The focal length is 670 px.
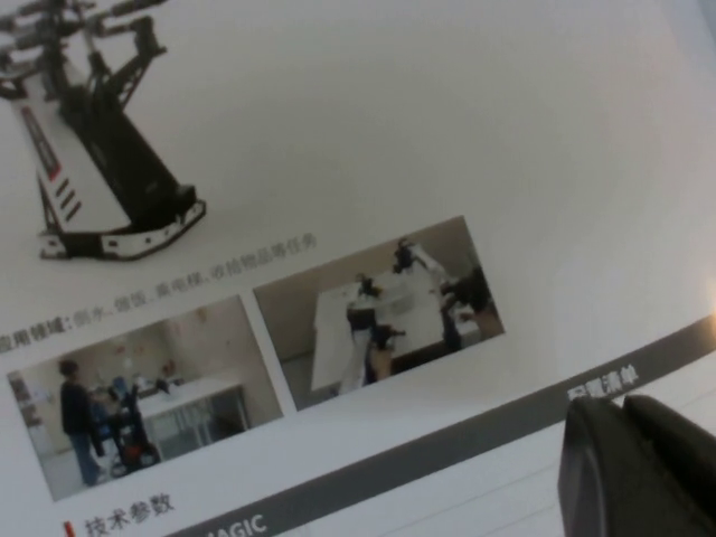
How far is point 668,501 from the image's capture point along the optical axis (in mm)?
79

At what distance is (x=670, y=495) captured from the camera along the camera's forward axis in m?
0.080

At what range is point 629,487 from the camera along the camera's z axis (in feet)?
0.268

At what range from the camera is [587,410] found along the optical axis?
106 mm

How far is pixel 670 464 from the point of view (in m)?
0.088

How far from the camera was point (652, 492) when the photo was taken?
0.264ft

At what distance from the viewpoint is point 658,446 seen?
0.302 ft

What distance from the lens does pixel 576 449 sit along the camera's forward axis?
10.8 centimetres
